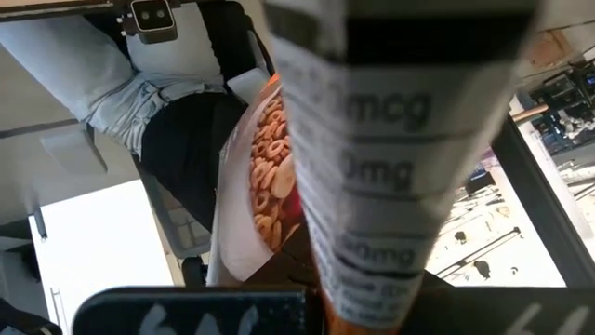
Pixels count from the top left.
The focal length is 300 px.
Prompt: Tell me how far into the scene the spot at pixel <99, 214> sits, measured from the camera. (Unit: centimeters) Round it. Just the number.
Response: 272

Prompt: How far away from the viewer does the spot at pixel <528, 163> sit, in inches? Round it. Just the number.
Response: 17

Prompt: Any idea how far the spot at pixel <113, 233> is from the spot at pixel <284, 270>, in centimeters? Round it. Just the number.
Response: 313

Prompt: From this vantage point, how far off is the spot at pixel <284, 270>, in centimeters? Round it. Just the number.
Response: 6

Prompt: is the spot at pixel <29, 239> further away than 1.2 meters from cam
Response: yep

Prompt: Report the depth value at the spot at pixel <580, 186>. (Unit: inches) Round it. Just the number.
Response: 140

